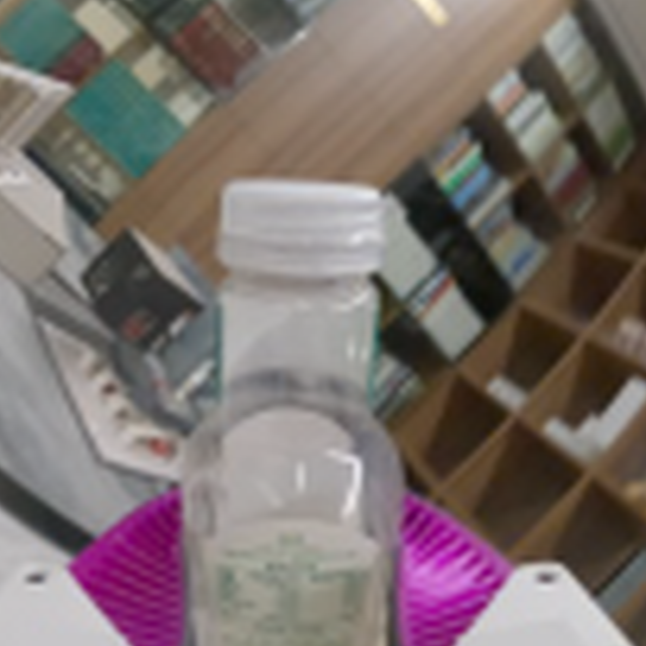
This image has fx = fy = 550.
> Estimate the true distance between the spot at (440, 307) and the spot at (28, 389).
Somewhere around 2.33m.
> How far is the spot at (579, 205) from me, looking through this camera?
Close to 2.77m.
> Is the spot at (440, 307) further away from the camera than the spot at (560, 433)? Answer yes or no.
Yes
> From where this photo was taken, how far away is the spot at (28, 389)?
Looks like 0.53m.
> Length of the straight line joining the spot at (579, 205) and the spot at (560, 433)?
It comes to 1.32m.
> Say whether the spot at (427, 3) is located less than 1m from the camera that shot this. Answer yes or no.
No
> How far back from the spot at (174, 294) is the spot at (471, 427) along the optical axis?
About 2.27m further away.
